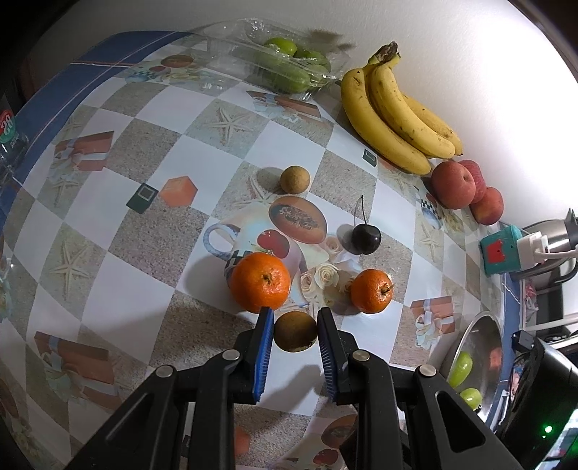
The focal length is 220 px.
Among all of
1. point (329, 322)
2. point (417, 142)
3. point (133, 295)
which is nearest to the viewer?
point (329, 322)

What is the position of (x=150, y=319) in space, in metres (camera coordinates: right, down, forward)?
(-0.101, 0.046, 0.130)

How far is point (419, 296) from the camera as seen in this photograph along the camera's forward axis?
216 mm

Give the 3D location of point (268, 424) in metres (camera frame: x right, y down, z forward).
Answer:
(-0.019, 0.134, 0.136)

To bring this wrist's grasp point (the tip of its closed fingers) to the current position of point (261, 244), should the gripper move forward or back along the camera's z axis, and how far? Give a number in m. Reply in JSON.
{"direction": "forward", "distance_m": 0.042}

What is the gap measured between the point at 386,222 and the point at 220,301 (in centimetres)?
18.0

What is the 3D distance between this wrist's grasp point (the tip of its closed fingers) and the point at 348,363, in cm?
6.0

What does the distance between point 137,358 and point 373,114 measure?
0.34 meters

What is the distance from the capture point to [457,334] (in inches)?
9.07

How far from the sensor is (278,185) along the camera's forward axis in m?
0.19

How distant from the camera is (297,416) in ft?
0.47

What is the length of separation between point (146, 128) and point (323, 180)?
187mm

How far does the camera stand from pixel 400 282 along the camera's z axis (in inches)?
8.25

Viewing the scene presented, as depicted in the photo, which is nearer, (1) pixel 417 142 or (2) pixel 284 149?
(2) pixel 284 149

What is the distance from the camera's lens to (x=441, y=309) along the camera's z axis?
0.23 meters

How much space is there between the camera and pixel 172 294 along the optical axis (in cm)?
14.0

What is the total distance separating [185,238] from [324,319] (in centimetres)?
11.6

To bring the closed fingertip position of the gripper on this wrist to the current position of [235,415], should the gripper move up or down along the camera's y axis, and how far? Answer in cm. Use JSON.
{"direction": "down", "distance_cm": 8.6}

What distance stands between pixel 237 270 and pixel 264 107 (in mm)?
187

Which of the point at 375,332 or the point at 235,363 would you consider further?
the point at 375,332

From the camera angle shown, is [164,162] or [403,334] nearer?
[164,162]

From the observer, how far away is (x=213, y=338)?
143 millimetres

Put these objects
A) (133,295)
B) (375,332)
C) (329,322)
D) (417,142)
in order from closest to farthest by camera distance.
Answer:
(329,322) → (133,295) → (375,332) → (417,142)

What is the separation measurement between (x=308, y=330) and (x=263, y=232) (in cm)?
8.9

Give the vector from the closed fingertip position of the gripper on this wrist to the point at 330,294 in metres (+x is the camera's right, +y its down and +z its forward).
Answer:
(0.032, -0.002, 0.051)

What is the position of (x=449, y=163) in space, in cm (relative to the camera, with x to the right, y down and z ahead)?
(22.9, -13.3, 24.5)

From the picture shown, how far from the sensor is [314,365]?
0.16 meters
